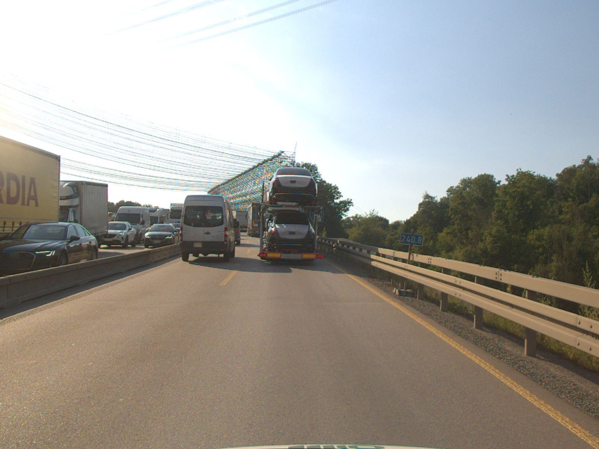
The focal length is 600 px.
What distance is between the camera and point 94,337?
8132 millimetres

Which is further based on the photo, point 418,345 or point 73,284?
point 73,284

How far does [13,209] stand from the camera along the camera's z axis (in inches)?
784

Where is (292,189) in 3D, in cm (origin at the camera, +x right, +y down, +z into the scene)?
(-28, -126, 2268)

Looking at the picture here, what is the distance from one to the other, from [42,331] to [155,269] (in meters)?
11.8

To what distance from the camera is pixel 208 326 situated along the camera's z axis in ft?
29.6

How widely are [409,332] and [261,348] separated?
238 cm

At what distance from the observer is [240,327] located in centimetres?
894

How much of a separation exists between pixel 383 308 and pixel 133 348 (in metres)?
5.09

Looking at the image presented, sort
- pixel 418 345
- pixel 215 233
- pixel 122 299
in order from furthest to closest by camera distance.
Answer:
1. pixel 215 233
2. pixel 122 299
3. pixel 418 345

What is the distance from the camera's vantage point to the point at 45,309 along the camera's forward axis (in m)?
10.5

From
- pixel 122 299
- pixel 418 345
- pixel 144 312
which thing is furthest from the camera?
pixel 122 299

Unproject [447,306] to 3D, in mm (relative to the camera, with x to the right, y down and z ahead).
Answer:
(2841, 1501, 11594)

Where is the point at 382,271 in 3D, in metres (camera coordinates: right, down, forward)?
(2.53, 1.37, 18.52)

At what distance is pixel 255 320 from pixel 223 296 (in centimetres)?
328

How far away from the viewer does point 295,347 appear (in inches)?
294

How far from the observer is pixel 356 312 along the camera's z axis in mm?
10550

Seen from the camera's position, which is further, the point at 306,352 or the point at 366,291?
the point at 366,291

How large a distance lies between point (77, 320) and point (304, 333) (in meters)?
3.66

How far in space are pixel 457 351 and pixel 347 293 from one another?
20.9 feet

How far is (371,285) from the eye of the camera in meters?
15.8

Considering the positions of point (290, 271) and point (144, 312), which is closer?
point (144, 312)

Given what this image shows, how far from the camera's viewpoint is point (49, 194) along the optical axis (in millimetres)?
23222
